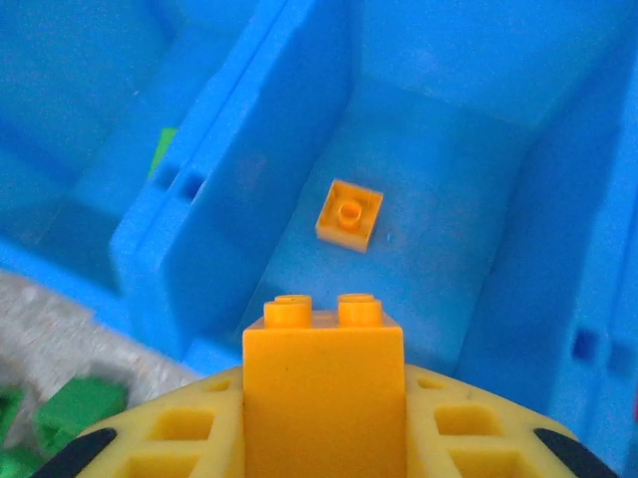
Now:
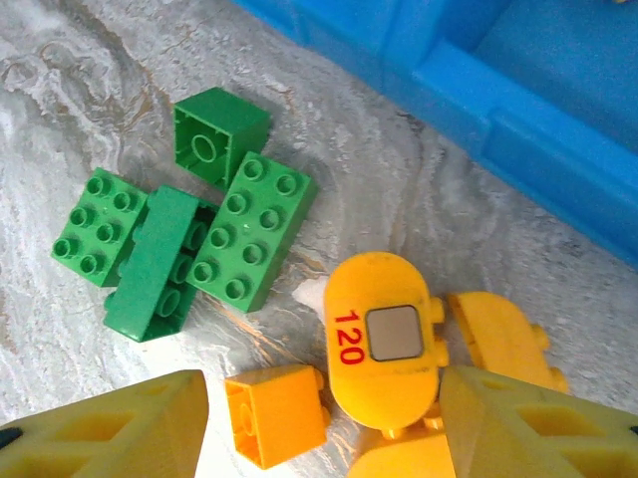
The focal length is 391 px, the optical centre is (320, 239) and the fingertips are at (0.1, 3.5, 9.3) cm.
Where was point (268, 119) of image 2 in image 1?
[124, 390]
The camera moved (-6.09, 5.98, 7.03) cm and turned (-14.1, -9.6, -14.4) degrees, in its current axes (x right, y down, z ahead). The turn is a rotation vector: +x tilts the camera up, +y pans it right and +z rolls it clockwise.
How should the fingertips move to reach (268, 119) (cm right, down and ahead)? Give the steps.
Same point in image 1: (124, 390)
Lens distortion: small
Corrected for the turn = (124, 390) rotated by (14.1, 9.6, 14.4) degrees = (191, 243)
Parallax in y = 243 − 119 = 124 px
Pixels from centre = 243 − 239 = 4 px
Depth = (focal length × move down − pixels from centre × move ahead) ÷ parallax = (391 × 5.98 − 4 × 7.03) ÷ 124 = (2338.18 − 28.12) ÷ 124 = 2310.06 ÷ 124 = 18.6 cm
Right of the camera = (x − centre x) × depth ÷ focal length = (268 − 320) × 18.6 ÷ 391 = -2.5 cm
Down from the camera = (y − centre y) × depth ÷ focal length = (119 − 239) × 18.6 ÷ 391 = -5.7 cm
From the fingertips = (right, down, depth) − fingertips = (-2.5, -5.7, 18.6) − (0.1, 3.5, 9.3) = (-2.6, -9.2, 9.3) cm
Is that point where the fingertips would close? no
